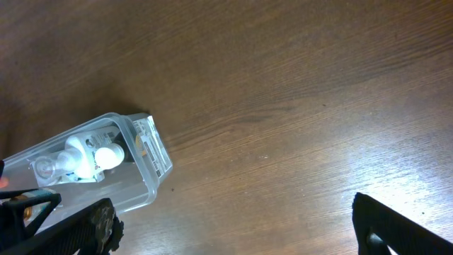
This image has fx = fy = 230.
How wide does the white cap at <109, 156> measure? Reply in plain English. The breadth of the white cap at <109, 156> is about 0.036 metres.
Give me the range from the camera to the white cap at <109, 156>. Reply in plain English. The distance between the lens and the white cap at <109, 156> is 0.286 metres.
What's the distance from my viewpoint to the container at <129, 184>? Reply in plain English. The container at <129, 184> lies at roughly 0.427 metres from the camera.
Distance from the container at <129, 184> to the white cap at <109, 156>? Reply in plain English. The distance of the white cap at <109, 156> from the container at <129, 184> is about 0.161 metres.
